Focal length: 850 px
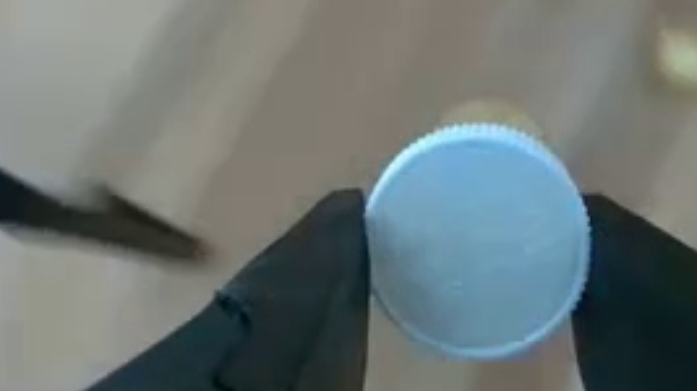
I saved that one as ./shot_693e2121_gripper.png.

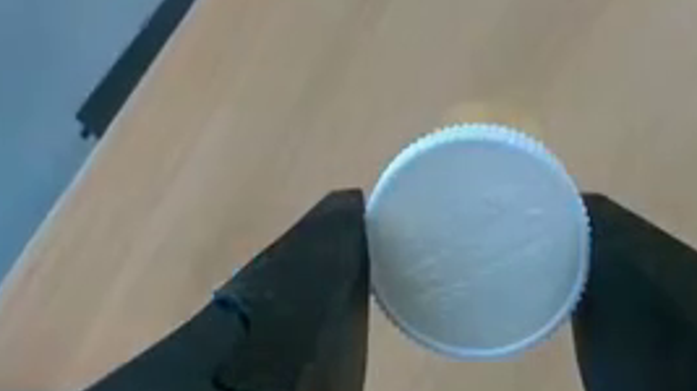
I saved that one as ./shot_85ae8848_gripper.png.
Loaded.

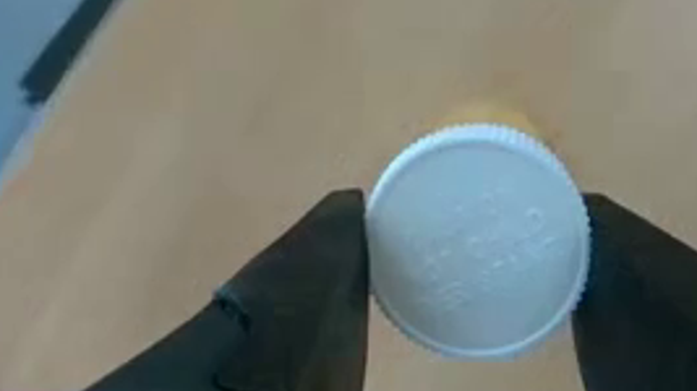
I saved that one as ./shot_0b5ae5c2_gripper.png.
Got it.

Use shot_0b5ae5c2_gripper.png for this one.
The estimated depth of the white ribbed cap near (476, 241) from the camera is 0.10 m.
